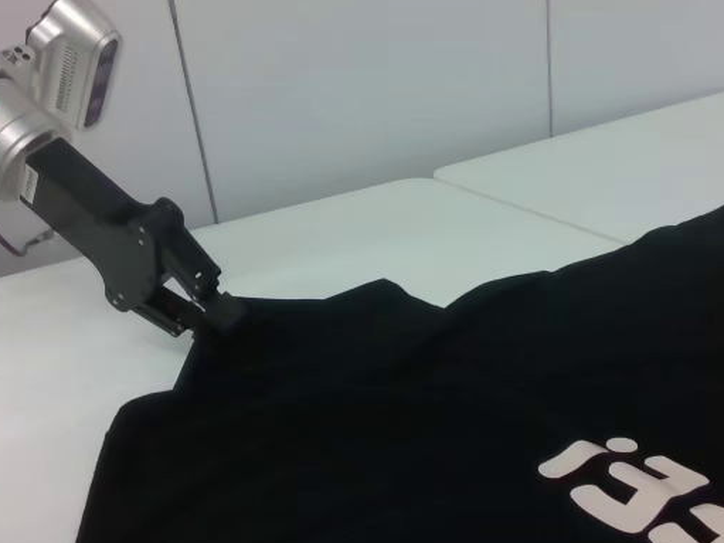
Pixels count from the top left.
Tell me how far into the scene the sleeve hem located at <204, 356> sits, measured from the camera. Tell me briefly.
52.5 centimeters.
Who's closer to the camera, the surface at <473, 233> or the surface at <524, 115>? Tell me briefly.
The surface at <473, 233> is closer to the camera.
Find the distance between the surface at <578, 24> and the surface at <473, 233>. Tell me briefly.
~38.6 centimeters
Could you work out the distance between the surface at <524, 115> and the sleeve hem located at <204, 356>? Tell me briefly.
57.1 centimeters
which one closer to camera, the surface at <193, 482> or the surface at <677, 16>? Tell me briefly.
The surface at <193, 482>, by the look of it.
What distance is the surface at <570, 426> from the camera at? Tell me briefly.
40.9 centimeters.
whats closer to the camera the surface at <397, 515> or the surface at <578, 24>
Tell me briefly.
The surface at <397, 515> is closest.
